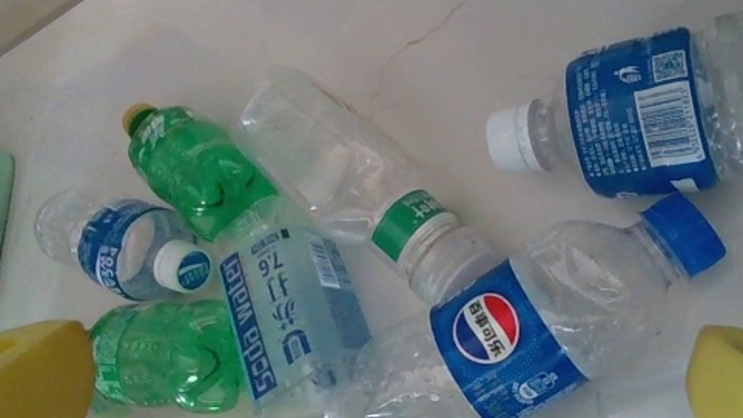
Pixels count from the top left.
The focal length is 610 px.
**Physically speaking, which is wider, the blue label seen at (506, 361) or the blue cap seen at (674, 221)?**
blue label

**which way does the blue cap seen at (674, 221) move in the image to get to the blue label seen at (506, 361), up or down?**
down

**Which horizontal direction does the green bottle seen at (185, 156) take toward the blue cap seen at (674, 221) in this image, right or left?**
right

